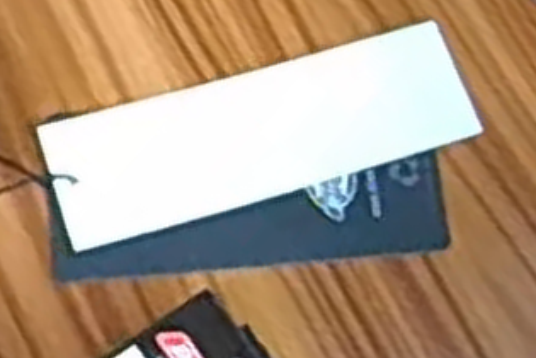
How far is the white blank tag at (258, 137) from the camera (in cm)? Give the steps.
Endpoints: (52, 190), (462, 78)
Real span ≈ 12.0 cm
Span in the image = √((462 − 52)² + (190 − 78)²) = 425 px
Focal length ≈ 1340 px
Distance from the camera = focal length × real span / span in the image = 1340 × 12.0 / 425 = 37.8 cm
